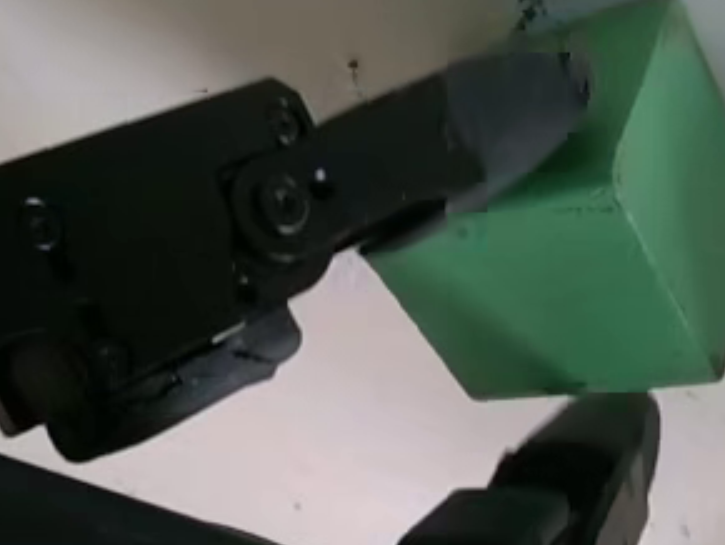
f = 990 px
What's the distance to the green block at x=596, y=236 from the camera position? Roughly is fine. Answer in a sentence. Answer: In camera coordinates, the green block at x=596, y=236 has a depth of 14 cm.
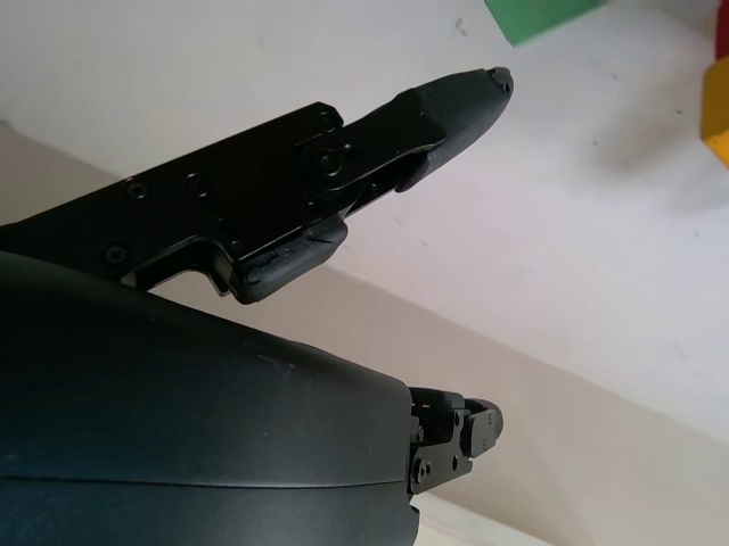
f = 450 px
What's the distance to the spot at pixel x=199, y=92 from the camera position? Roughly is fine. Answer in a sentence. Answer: In camera coordinates, the spot at pixel x=199, y=92 has a depth of 46 cm.
